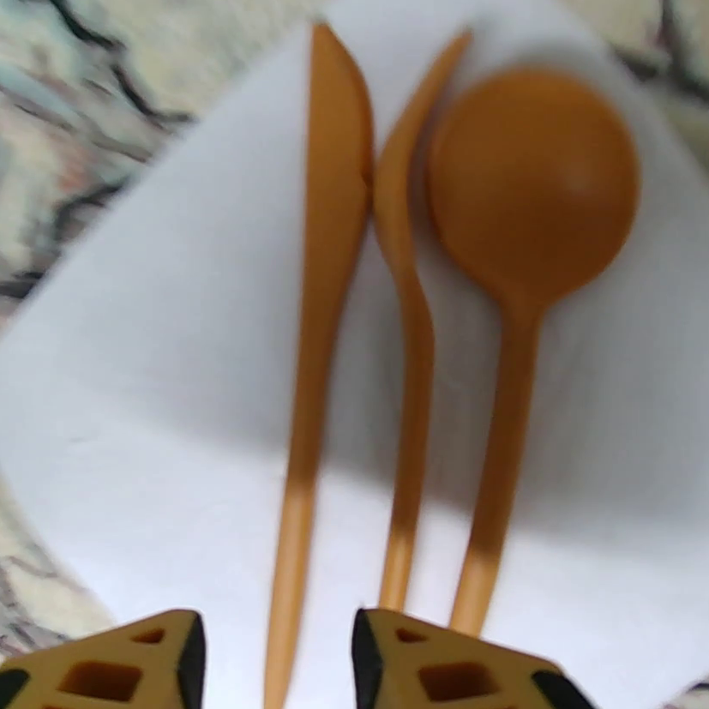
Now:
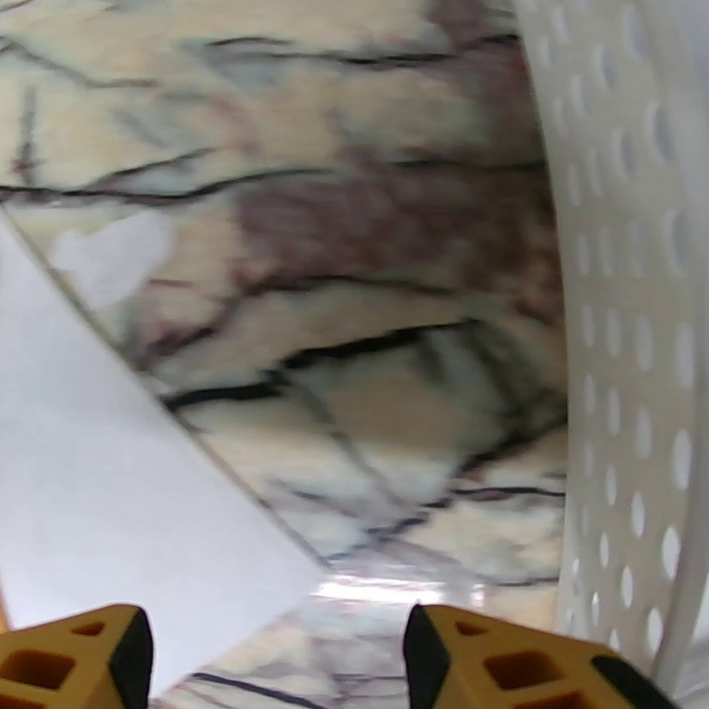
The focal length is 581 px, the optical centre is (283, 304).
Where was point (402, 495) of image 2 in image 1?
out of view
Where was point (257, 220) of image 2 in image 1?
out of view
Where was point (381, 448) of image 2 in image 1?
out of view
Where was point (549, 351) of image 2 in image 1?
out of view
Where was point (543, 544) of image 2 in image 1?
out of view
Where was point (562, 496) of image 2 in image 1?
out of view
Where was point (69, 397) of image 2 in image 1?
out of view
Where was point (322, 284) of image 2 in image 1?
out of view
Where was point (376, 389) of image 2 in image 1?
out of view
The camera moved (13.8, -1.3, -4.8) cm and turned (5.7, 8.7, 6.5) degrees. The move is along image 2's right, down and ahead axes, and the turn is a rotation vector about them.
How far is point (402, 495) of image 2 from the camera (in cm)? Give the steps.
In image 1: out of view, so can't triangulate
Estimated depth ≈ 14.0 cm
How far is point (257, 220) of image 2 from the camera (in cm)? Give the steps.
In image 1: out of view, so can't triangulate
Estimated depth ≈ 14.3 cm
